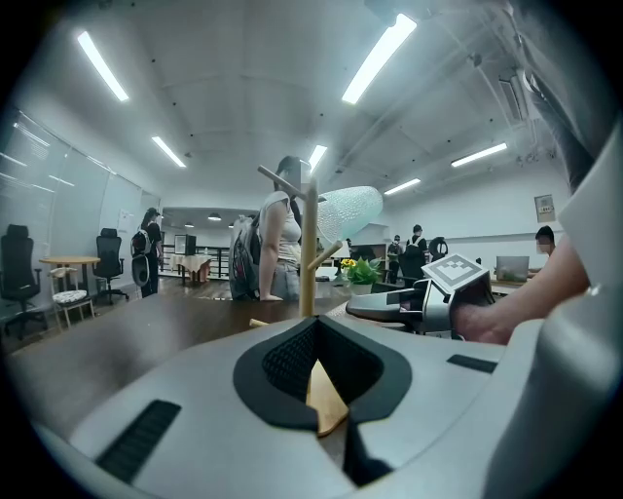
**Question:** Distance of pixel <286, 149> from the lens?
**Answer:** 11.1 ft.

**Question:** Say the depth of pixel <222, 273>.
**Answer:** 13.8 ft.

**Question:** What's the as-the-crow-flies distance from pixel <286, 149> to pixel <222, 273>?
**Answer:** 13.5 ft.

**Question:** Estimate depth: pixel <435, 168>.
**Answer:** 10.0 ft.

**Question:** Please give distance of pixel <267, 132> from pixel <410, 143>.
**Answer:** 10.6 ft.

**Question:** farther from camera: pixel <267, 132> or pixel <193, 158>?
**Answer:** Pixel <193, 158>.

**Question:** So how far away from us is pixel <246, 153> in this picture?
**Answer:** 11.2 ft.

**Question:** How much distance lies between pixel <435, 168> and pixel <246, 153>, point to point?
**Answer:** 17.0 ft.

